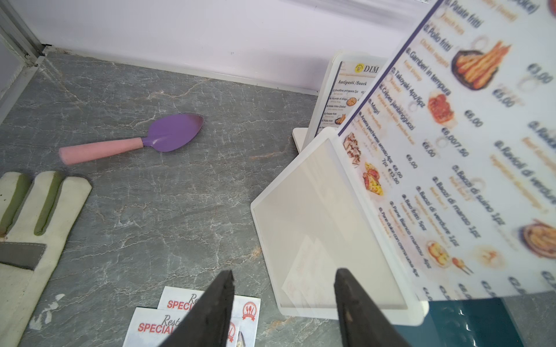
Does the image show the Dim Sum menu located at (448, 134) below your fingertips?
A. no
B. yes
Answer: A
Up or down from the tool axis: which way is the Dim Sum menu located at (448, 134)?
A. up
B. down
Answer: A
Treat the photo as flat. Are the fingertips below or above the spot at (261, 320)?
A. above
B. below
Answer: A
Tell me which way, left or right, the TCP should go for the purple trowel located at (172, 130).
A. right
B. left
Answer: B
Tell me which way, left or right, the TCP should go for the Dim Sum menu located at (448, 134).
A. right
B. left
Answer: A
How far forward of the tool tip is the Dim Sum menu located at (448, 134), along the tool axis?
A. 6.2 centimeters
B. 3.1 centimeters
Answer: A
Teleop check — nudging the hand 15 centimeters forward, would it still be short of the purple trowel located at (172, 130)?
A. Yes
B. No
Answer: A
